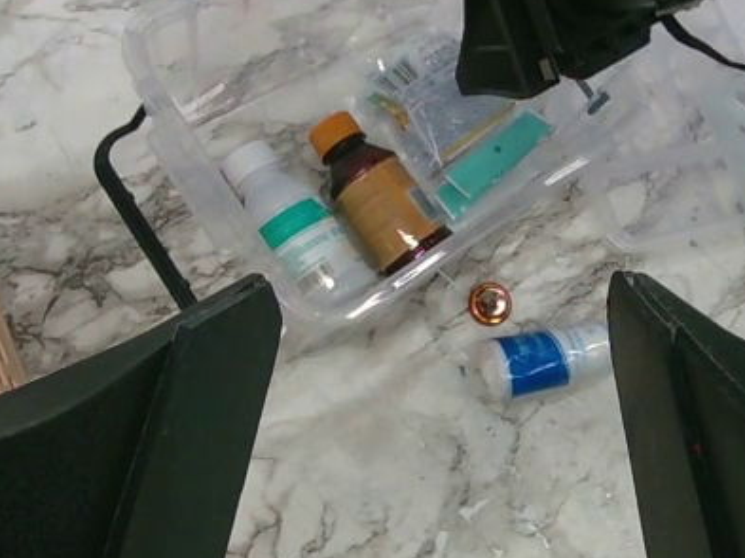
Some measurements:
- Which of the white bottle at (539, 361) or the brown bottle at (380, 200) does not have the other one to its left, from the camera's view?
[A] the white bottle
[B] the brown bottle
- [B]
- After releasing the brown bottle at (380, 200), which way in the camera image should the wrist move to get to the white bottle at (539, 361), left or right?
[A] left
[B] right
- [B]
